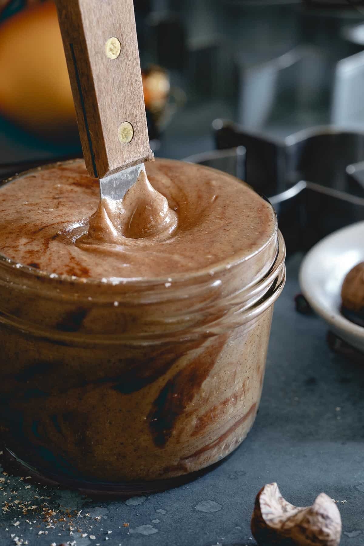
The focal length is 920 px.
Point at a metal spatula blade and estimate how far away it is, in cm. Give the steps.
Pixel: (120, 182)
Edge pixels: (101, 194), (144, 166)
Apparent span = √((144 − 101)² + (194 − 166)²) = 51 px
Real span ≈ 1.6 cm
Depth = focal length × real span ÷ apparent span = 920 × 1.6 ÷ 51 = 28.9 cm
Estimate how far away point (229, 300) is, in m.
0.26
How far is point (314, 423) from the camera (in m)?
0.31
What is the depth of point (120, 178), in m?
0.28
